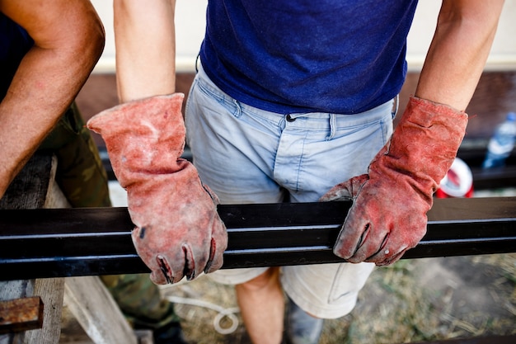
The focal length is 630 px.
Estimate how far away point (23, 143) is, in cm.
103.3
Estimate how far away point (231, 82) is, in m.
1.131
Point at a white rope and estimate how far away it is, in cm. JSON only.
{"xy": [214, 308], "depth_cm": 182.9}
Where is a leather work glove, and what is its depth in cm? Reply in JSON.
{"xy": [163, 189], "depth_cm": 97.0}
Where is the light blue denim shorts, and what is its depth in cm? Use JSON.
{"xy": [284, 176], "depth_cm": 117.4}
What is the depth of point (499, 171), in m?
2.221
